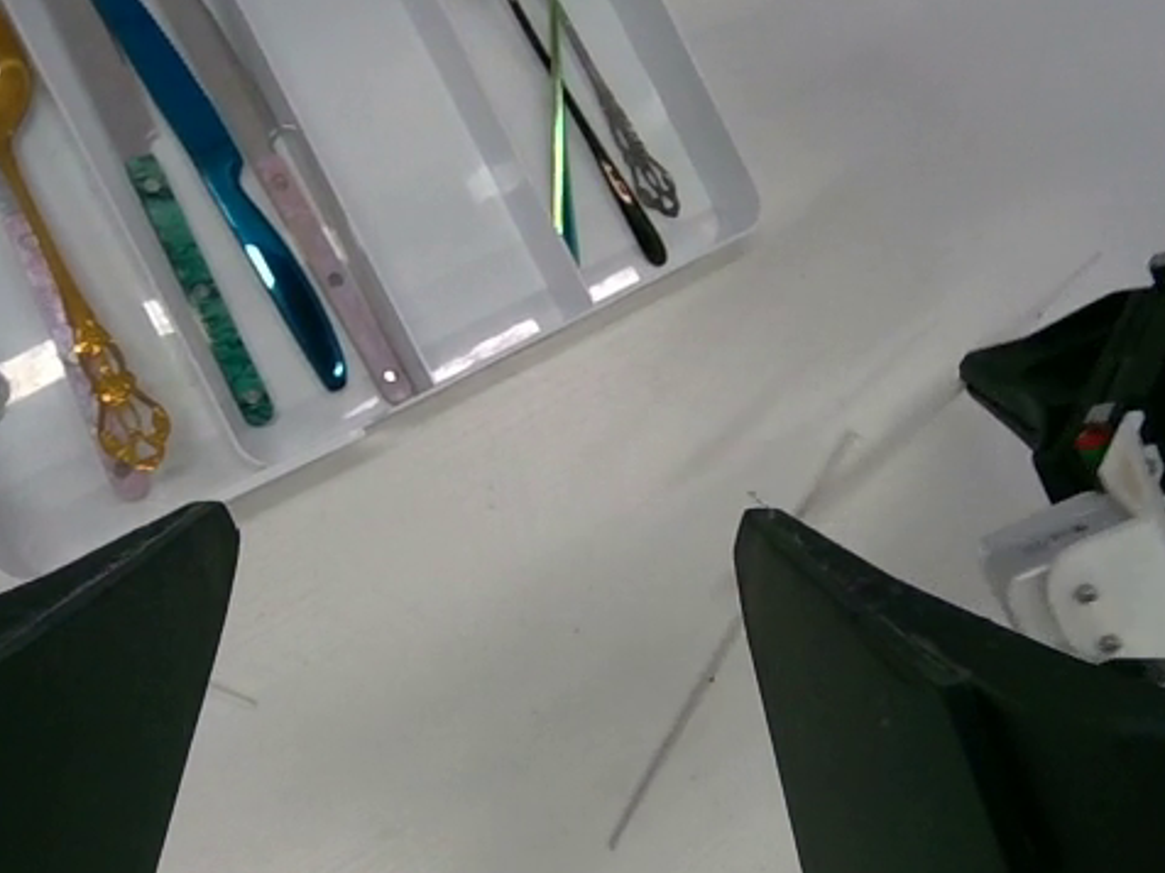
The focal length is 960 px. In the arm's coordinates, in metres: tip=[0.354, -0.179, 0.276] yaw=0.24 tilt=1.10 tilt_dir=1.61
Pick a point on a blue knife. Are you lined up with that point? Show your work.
Blue knife: at (165, 72)
Where the gripper would land, going straight down: (275, 564)
Gap right in the picture ≈ -0.057 m
Gap up in the picture ≈ 0.195 m
Picture right, in the arm's axes = (cos(yaw), sin(yaw)) = (cos(0.24), sin(0.24)) = (0.971, 0.238)
Picture up, in the arm's axes = (-sin(yaw), cos(yaw)) = (-0.238, 0.971)
Move = gap right · picture right + gap up · picture up = -0.057 · (0.971, 0.238) + 0.195 · (-0.238, 0.971) = (-0.102, 0.176) m
New position = tip + move = (0.354, -0.179) + (-0.102, 0.176) = (0.252, -0.003) m
Length of the move = √((-0.102)² + 0.176²) = 0.203 m
Lined up (within 0.02 m)? 0.203 ≥ 0.02, so no
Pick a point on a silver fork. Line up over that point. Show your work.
Silver fork: at (654, 182)
Where the gripper would land, going straight down: (275, 564)
Gap right in the picture ≈ 0.162 m
Gap up in the picture ≈ 0.181 m
Picture right, in the arm's axes = (cos(yaw), sin(yaw)) = (cos(0.24), sin(0.24)) = (0.971, 0.238)
Picture up, in the arm's axes = (-sin(yaw), cos(yaw)) = (-0.238, 0.971)
Move = gap right · picture right + gap up · picture up = 0.162 · (0.971, 0.238) + 0.181 · (-0.238, 0.971) = (0.114, 0.214) m
New position = tip + move = (0.354, -0.179) + (0.114, 0.214) = (0.468, 0.035) m
Length of the move = √(0.114² + 0.214²) = 0.242 m
Lined up to begin with (within 0.02 m)? 0.242 ≥ 0.02, so no
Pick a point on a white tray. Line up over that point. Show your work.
White tray: at (409, 81)
Where the gripper would land, going straight down: (275, 564)
Gap right in the picture ≈ 0.044 m
Gap up in the picture ≈ 0.214 m
Picture right, in the arm's axes = (cos(yaw), sin(yaw)) = (cos(0.24), sin(0.24)) = (0.971, 0.238)
Picture up, in the arm's axes = (-sin(yaw), cos(yaw)) = (-0.238, 0.971)
Move = gap right · picture right + gap up · picture up = 0.044 · (0.971, 0.238) + 0.214 · (-0.238, 0.971) = (-0.008, 0.218) m
New position = tip + move = (0.354, -0.179) + (-0.008, 0.218) = (0.346, 0.039) m
Length of the move = √((-0.008)² + 0.218²) = 0.218 m
Lined up to begin with (within 0.02 m)? 0.218 ≥ 0.02, so no
